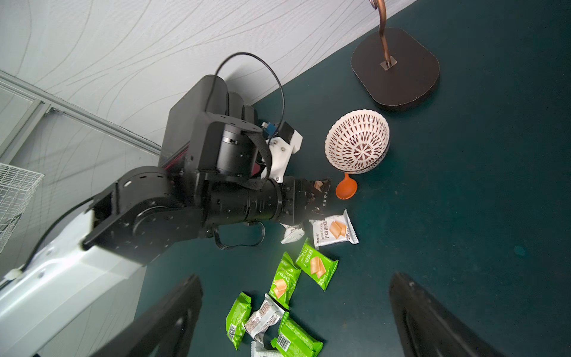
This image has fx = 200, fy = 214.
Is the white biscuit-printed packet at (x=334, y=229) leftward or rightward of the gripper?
Right.
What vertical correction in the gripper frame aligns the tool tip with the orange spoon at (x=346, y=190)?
Down: 10.6 cm.
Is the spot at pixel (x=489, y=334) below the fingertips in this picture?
Yes.
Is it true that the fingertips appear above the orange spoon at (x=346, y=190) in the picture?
No.
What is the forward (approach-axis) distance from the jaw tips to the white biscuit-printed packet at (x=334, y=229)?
About 22.0 cm.
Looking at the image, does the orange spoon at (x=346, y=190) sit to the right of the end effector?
Yes.
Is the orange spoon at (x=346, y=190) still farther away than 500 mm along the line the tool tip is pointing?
No.
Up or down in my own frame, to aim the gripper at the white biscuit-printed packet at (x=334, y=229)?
Down.
